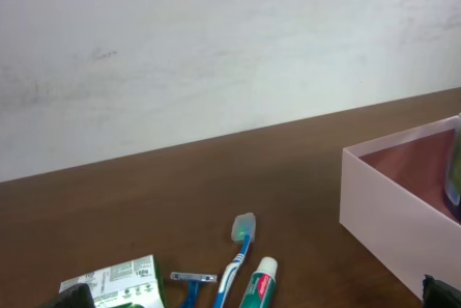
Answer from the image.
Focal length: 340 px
If the camera were level and pointing due north, would the soap packet at 115,290 be toward the west or east?
west
Is the part of the container at 415,252 lost if only the right half of the frame is kept?
no
If the arm reached for the image centre instead of the soap packet at 115,290, which way would it be off from the soap packet at 115,290, right or left?
right
